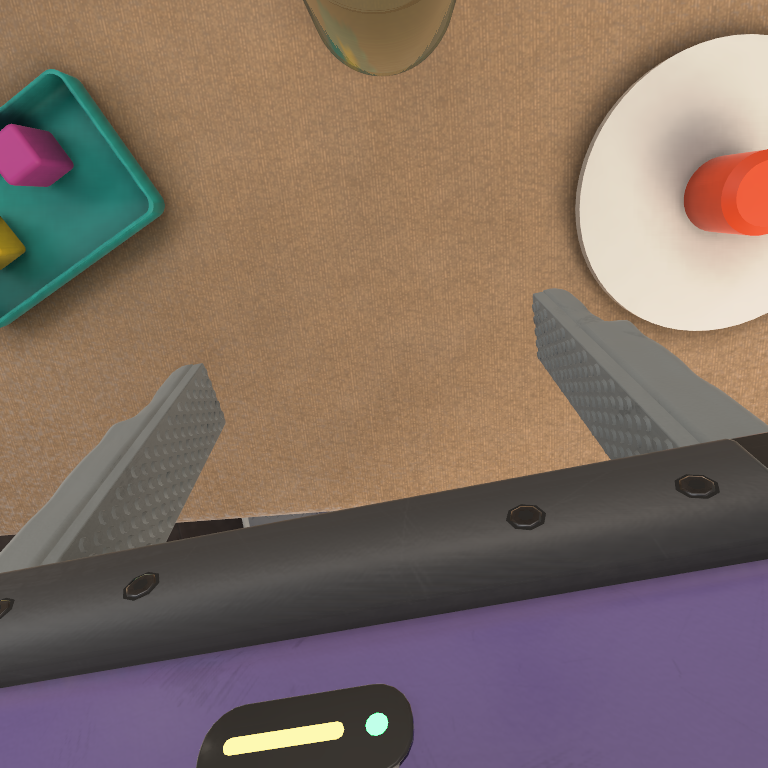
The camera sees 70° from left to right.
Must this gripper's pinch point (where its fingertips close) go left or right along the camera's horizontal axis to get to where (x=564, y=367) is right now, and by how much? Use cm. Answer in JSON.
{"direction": "right", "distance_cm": 5.5}

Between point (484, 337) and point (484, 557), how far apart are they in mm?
392

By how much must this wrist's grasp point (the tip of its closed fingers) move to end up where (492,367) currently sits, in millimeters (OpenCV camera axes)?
(94, -6, 266)

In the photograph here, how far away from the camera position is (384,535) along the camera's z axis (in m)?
0.07

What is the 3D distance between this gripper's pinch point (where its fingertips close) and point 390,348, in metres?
0.26

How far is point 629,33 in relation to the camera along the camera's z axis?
0.37 m

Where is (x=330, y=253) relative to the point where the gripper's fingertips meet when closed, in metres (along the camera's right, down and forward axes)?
(-0.038, -0.094, 0.240)

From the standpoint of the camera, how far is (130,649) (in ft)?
0.20

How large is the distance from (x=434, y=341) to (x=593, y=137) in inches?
7.36

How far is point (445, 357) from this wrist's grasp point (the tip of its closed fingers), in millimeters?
271

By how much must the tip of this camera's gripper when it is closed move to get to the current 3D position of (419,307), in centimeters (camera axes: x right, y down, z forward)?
(3.3, -5.3, 25.2)

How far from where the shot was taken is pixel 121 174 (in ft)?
1.34

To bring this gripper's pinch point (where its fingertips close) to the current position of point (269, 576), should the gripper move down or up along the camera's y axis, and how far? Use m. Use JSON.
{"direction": "down", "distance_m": 0.032}

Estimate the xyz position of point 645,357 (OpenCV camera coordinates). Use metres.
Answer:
(0.057, -0.006, 0.120)

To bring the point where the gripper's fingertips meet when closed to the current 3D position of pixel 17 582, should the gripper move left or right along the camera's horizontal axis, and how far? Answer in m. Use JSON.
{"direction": "left", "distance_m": 0.048}

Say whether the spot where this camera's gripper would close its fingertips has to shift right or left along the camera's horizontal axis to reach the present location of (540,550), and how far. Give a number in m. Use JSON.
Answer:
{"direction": "right", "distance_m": 0.022}

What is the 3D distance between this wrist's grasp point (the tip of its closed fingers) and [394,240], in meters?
0.26

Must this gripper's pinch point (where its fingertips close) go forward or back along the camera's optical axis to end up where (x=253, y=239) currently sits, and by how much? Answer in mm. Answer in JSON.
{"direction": "forward", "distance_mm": 238}

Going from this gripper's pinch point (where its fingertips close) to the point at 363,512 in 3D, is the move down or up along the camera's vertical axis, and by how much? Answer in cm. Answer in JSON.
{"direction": "down", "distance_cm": 2.6}

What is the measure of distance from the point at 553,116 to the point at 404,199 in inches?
4.74
